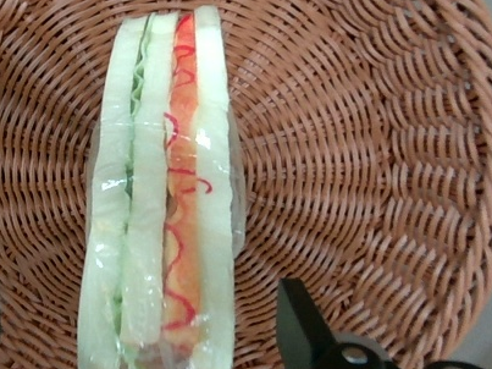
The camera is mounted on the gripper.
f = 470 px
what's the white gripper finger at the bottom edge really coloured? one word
Black
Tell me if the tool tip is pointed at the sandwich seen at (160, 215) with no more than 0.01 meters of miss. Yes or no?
no
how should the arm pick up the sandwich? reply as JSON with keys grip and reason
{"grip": "light, even squeeze", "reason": "soft bread crushes easily"}
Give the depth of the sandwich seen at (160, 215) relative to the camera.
0.161 meters
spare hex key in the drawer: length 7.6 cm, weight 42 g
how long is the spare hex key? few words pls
7.6 cm long
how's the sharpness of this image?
a bit soft and grainy
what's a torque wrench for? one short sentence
It tightens a bolt to a set torque.
